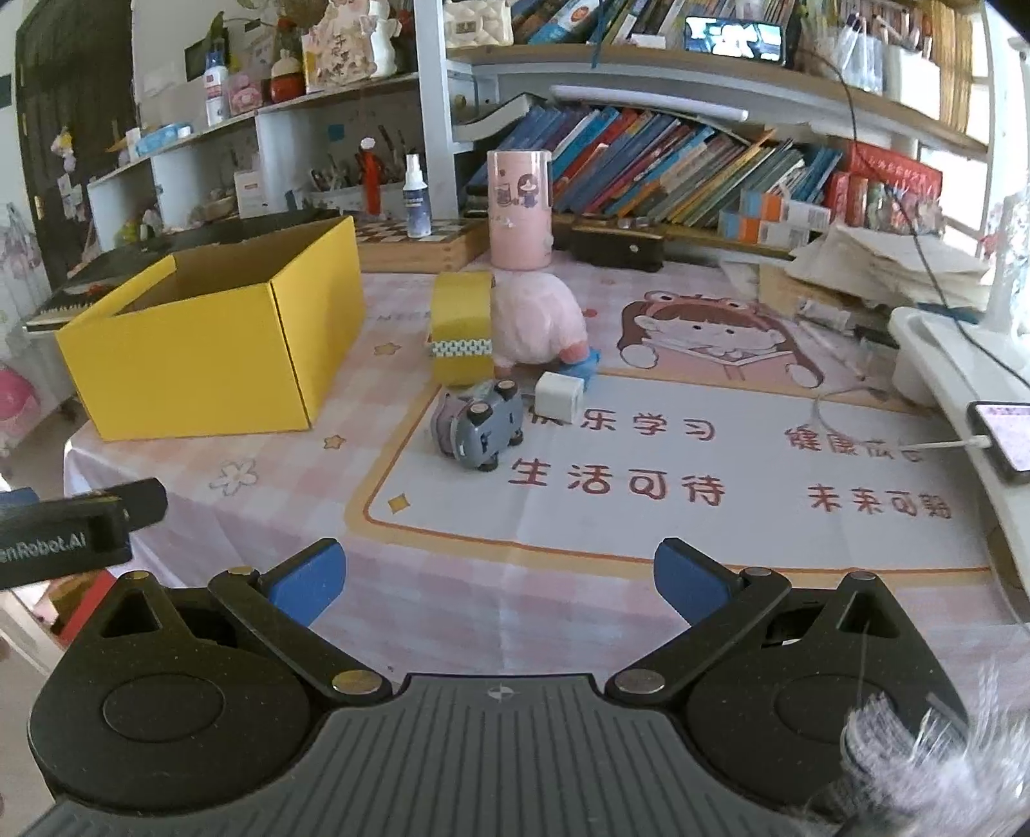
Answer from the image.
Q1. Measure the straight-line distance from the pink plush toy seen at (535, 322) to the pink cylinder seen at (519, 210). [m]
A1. 0.309 m

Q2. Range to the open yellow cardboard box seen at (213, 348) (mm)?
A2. 294 mm

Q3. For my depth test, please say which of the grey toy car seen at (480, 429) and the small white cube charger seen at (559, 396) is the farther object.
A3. the small white cube charger

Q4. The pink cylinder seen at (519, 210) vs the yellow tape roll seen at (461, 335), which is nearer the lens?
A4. the yellow tape roll

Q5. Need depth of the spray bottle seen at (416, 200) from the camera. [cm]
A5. 58.1 cm

